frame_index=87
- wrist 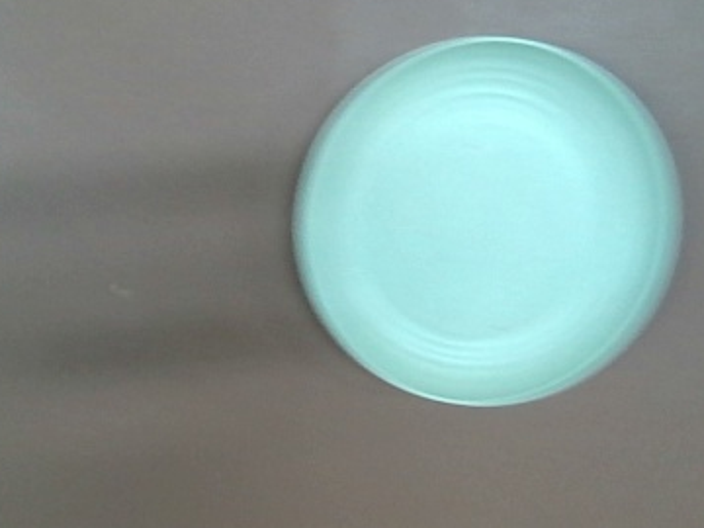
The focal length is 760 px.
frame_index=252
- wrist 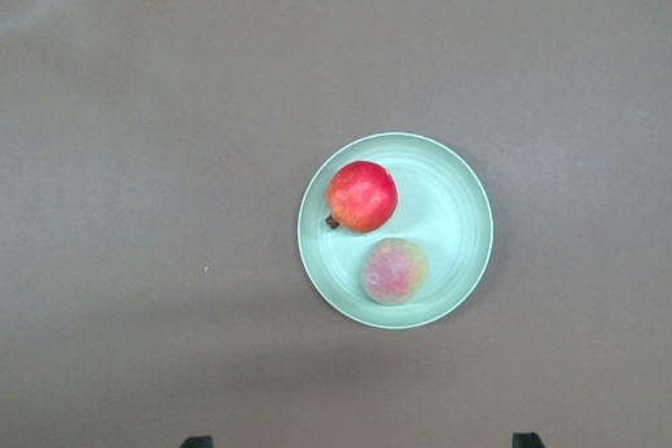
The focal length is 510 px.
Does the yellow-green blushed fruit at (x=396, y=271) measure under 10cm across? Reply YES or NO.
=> YES
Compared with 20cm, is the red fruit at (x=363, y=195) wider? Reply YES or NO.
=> NO
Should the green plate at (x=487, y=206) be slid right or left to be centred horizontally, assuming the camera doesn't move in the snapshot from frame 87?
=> Left
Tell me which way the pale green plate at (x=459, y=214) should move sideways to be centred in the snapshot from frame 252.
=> Left
